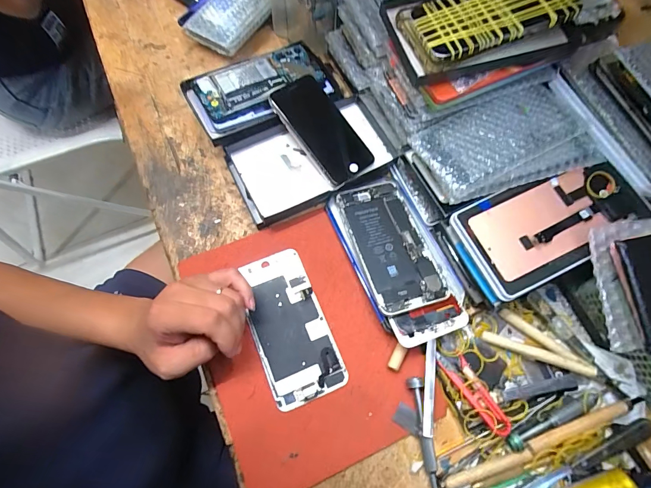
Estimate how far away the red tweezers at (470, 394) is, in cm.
34.2
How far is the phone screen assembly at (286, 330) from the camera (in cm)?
37.0
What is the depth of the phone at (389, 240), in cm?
39.1
